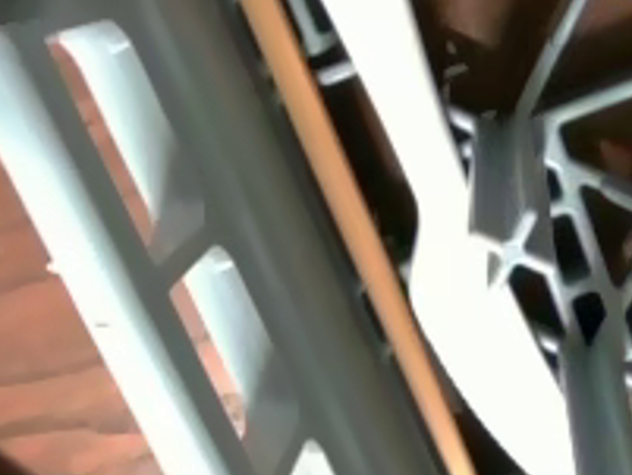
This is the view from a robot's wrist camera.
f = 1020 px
[INFO] the white spoon seen at (470, 309) depth estimate (meters): 0.210
[INFO] the spot at pixel (589, 423) depth estimate (meters): 0.187
[INFO] the spot at pixel (209, 316) depth estimate (meters): 0.181
[INFO] the spot at pixel (627, 246) depth estimate (meters): 0.217
[INFO] the spot at pixel (608, 171) depth estimate (meters): 0.209
